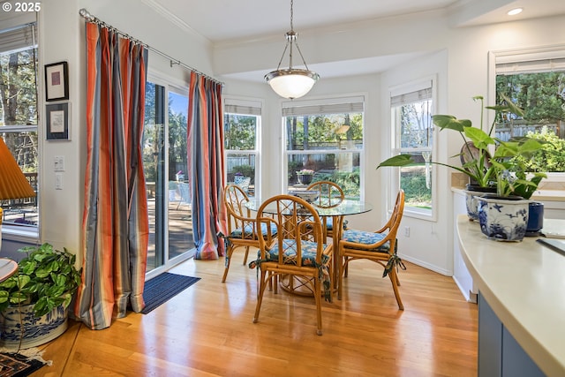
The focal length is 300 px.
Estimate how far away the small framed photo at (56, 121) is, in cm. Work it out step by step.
Edge pixels: (57, 102), (58, 140)
Actual span ~ 27.6 cm
Apparent span = sqrt((58 - 57)**2 + (140 - 102)**2) = 38 px
Depth = focal length * actual span / apparent span = 300 * 27.6 / 38 = 217.9 cm
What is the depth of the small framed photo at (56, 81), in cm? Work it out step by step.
Edge pixels: (56, 62), (57, 101)
Actual span ~ 27.8 cm
Apparent span = sqrt((57 - 56)**2 + (101 - 62)**2) = 39 px
Depth = focal length * actual span / apparent span = 300 * 27.8 / 39 = 213.8 cm
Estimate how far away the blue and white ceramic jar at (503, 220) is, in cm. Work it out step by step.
Edge pixels: (478, 217), (528, 217)
Actual span ~ 17.4 cm
Apparent span = 528 - 478 = 50 px
Depth = focal length * actual span / apparent span = 300 * 17.4 / 50 = 104.4 cm
